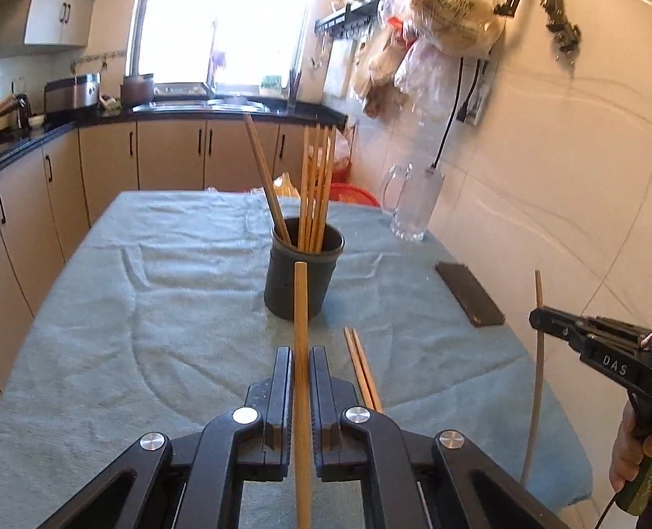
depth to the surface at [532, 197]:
51.7 centimeters.
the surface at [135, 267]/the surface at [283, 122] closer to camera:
The surface at [135, 267].
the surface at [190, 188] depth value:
146.8 centimeters.
